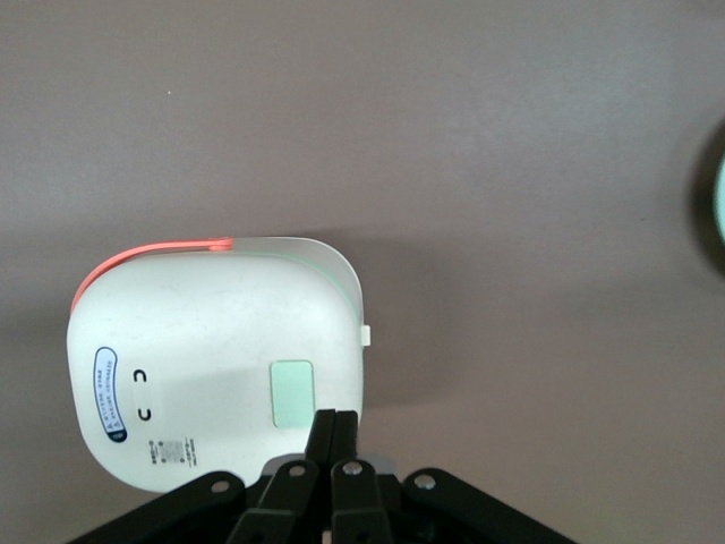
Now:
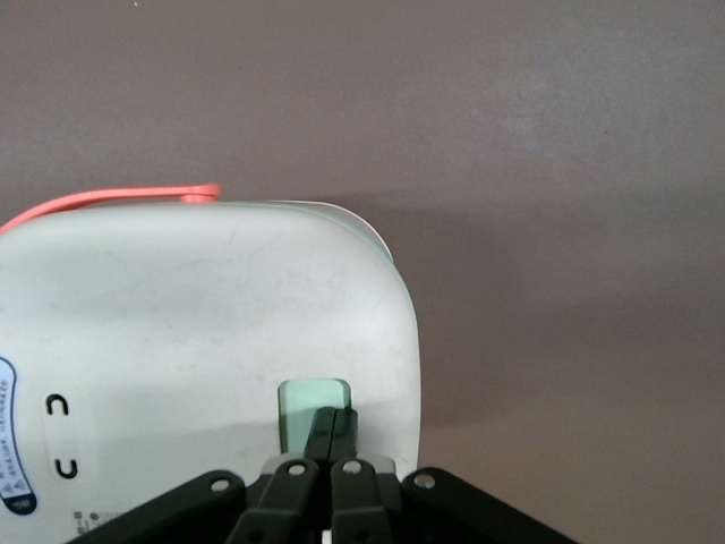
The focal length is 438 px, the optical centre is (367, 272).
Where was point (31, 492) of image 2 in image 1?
[123, 428]
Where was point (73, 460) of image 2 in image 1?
[148, 409]
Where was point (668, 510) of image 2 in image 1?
[581, 469]
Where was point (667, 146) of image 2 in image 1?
[566, 191]
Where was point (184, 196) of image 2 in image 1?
[210, 247]
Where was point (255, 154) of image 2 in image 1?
[257, 200]
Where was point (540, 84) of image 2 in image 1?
[469, 146]
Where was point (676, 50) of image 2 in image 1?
[569, 121]
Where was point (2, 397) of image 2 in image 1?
[108, 371]
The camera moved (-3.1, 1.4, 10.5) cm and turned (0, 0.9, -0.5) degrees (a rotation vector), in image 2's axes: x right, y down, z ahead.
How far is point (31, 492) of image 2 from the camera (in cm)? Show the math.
Same point in image 1: (123, 428)
Lens distortion: small
With the camera's turn undone = (123, 428) rotated by (0, -0.9, 0.5) degrees = (113, 427)
Shift in x = 113 - 31 = 82 px
Pixels from centre = 113 - 367 = -254 px
Depth = (focal length * move right - pixels from centre * move ahead) / shift = (438 * (-3.1) - (-254) * 10.5) / 82 = (-1357.8 - (-2667)) / 82 = 1309.2 / 82 = 16.0 cm
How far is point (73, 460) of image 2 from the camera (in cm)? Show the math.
Same point in image 1: (148, 409)
Lens distortion: small
With the camera's turn undone = (148, 409) rotated by (0, -0.9, 0.5) degrees = (138, 408)
Shift in x = 138 - 73 = 65 px
Pixels from centre = 138 - 367 = -229 px
Depth = (focal length * move right - pixels from centre * move ahead) / shift = (438 * (-3.1) - (-229) * 10.5) / 65 = (-1357.8 - (-2404.5)) / 65 = 1046.7 / 65 = 16.1 cm
